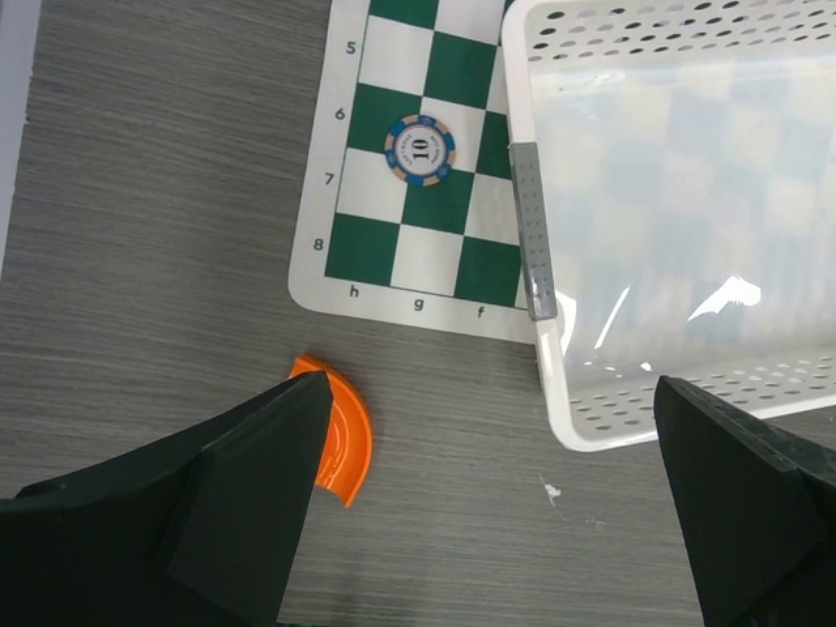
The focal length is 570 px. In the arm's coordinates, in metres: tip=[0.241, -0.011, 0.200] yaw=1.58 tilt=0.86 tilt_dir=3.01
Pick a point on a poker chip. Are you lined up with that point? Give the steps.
Poker chip: pixel (417, 140)
Where the gripper would land if lowered straight down: (443, 338)
Error right in the image ≈ -0.014 m
Error up in the image ≈ 0.113 m
Image right, in the arm's axes = (cos(yaw), sin(yaw)) = (cos(1.58), sin(1.58)) = (-0.009, 1.000)
Image up, in the arm's axes = (-sin(yaw), cos(yaw)) = (-1.000, -0.009)
Move = error right * image right + error up * image up = -0.014 * (-0.009, 1.000) + 0.113 * (-1.000, -0.009) = (-0.113, -0.015) m
Target = tip + move = (0.241, -0.011) + (-0.113, -0.015) = (0.128, -0.026) m
Length of the move = sqrt((-0.113)^2 + (-0.015)^2) = 0.114 m
Lined up (within 0.02 m)? 0.114 >= 0.02, so no
